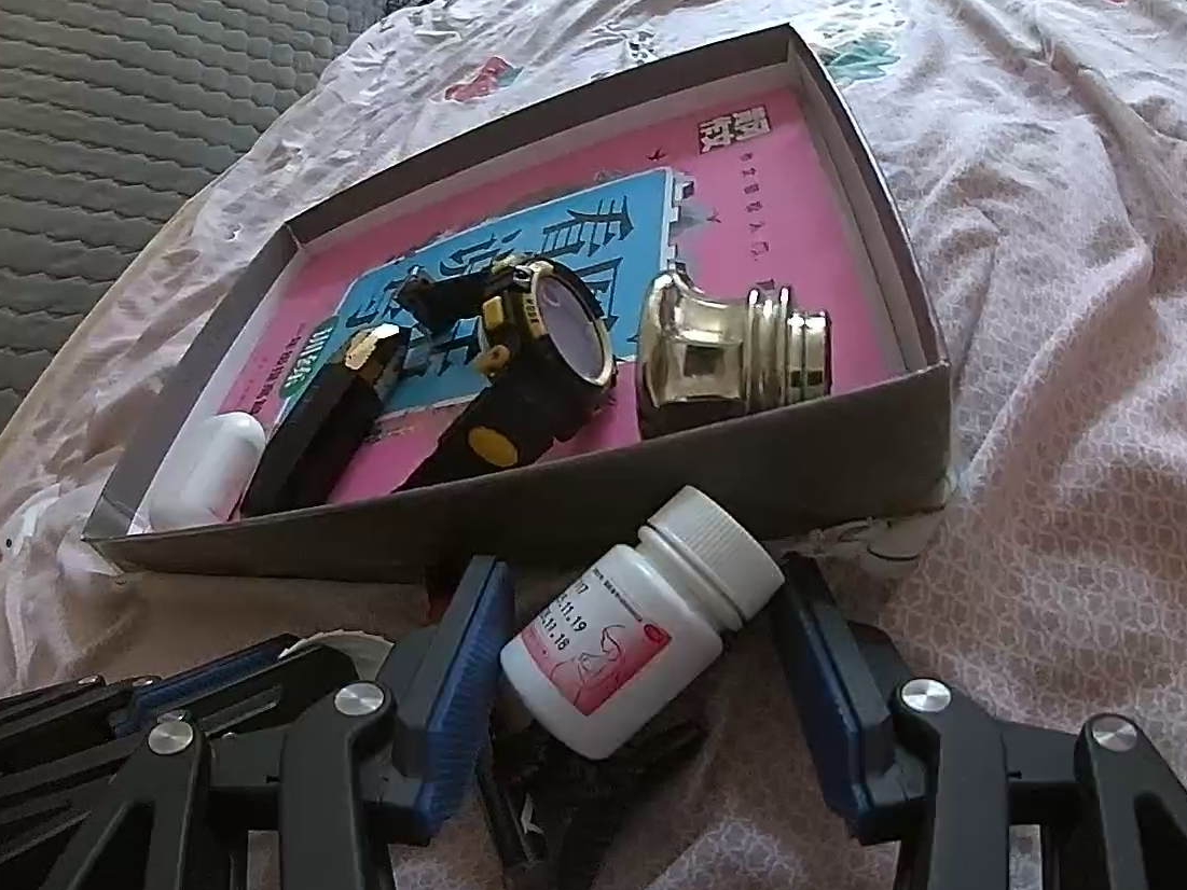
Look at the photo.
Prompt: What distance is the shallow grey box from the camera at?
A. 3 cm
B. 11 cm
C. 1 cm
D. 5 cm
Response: B

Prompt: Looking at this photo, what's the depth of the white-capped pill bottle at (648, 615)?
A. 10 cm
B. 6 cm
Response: A

